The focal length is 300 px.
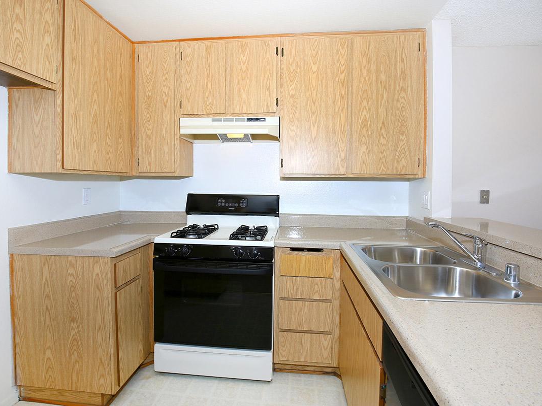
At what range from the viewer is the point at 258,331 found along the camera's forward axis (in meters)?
1.88

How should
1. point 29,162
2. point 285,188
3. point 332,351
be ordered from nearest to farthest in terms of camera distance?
1. point 29,162
2. point 332,351
3. point 285,188

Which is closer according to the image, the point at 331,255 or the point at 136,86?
the point at 331,255

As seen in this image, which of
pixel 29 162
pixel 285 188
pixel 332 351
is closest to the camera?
pixel 29 162

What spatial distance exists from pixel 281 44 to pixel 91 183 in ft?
5.77

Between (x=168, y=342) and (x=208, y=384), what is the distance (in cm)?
37

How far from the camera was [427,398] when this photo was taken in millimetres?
675

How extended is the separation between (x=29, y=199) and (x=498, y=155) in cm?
334

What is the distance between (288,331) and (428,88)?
1880 millimetres

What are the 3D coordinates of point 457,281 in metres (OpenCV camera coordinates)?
(0.83, 0.35, 1.35)

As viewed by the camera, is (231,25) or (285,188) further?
(285,188)

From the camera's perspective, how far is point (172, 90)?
7.25 feet

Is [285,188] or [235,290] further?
[285,188]

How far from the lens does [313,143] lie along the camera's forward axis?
7.00 ft

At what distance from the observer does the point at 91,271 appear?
5.25ft

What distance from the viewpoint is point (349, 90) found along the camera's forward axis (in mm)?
2105

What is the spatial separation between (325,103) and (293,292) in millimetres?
1314

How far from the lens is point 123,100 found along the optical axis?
212cm

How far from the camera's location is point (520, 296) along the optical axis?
1.03 metres

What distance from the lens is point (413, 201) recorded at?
234 cm

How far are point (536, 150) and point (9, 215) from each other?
3.67 m

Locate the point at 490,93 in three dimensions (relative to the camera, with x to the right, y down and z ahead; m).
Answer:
(1.74, -0.87, 2.40)

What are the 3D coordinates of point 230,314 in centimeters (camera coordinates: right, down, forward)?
(-26, 70, 187)
